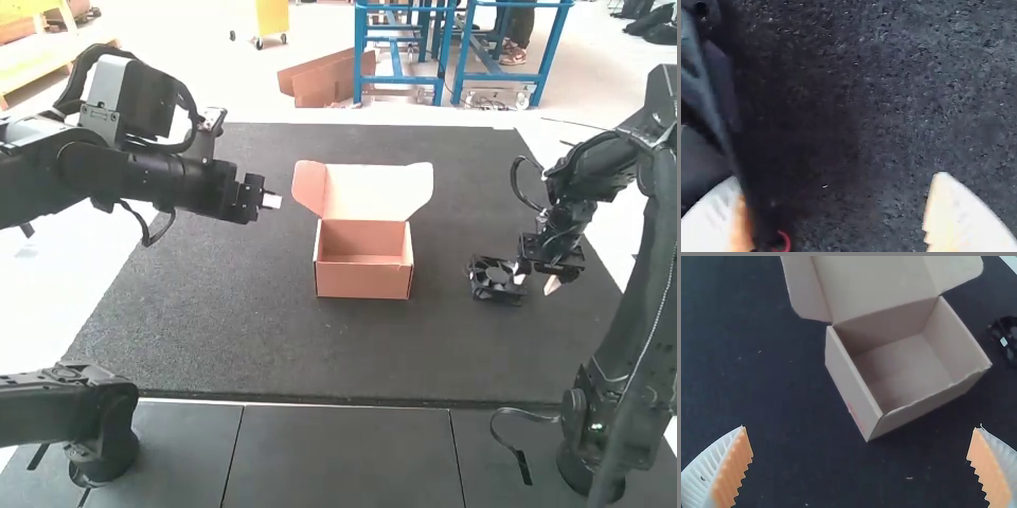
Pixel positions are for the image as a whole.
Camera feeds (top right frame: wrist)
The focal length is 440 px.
[request] How far does pixel x=744, y=38 sit from pixel x=965, y=50?
(a) 54mm
(b) 28mm
[reply] (a) 54mm
[request] distance from pixel x=874, y=108 to pixel x=925, y=86?
[reply] 14mm
[request] Camera distance of pixel x=965, y=50?
(a) 102mm
(b) 214mm
(c) 451mm
(d) 49mm
[reply] (a) 102mm
[request] what is distance of pixel x=874, y=108 to the camera
(a) 109mm
(b) 56mm
(c) 410mm
(d) 211mm
[reply] (a) 109mm
